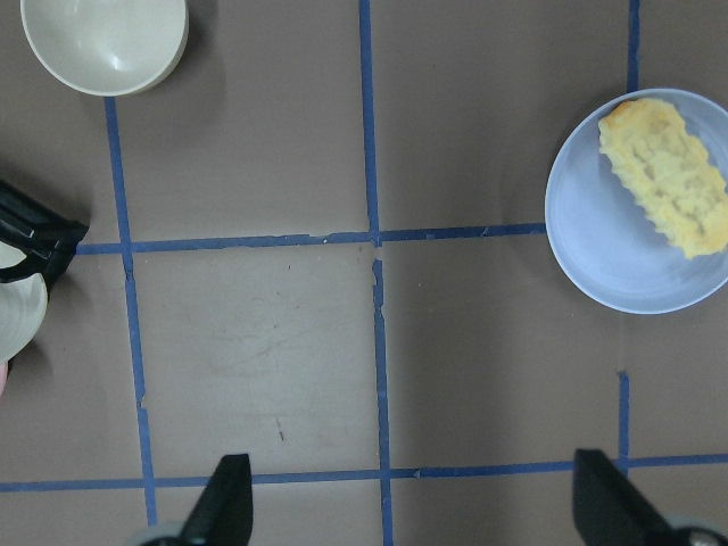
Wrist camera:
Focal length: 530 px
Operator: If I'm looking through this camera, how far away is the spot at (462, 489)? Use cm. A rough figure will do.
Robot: 54 cm from the camera.
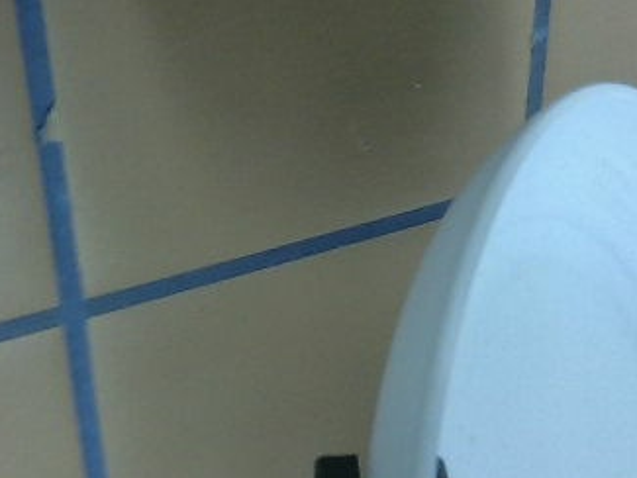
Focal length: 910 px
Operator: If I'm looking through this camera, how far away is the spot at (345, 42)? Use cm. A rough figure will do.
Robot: 40 cm from the camera.
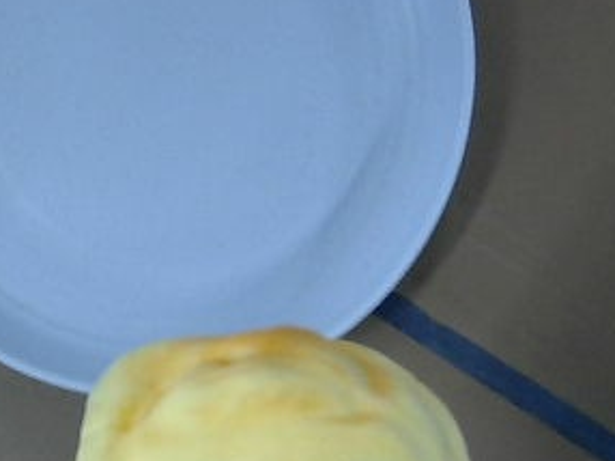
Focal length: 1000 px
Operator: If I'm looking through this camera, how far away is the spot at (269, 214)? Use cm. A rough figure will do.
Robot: 34 cm from the camera.
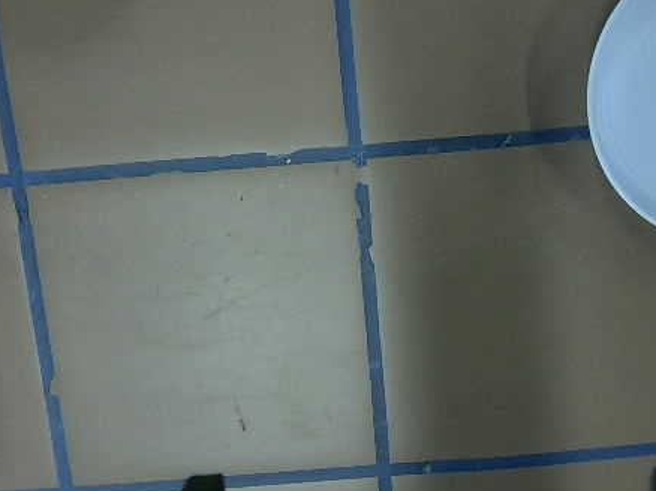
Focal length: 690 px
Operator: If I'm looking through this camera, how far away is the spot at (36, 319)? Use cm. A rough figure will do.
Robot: 53 cm from the camera.
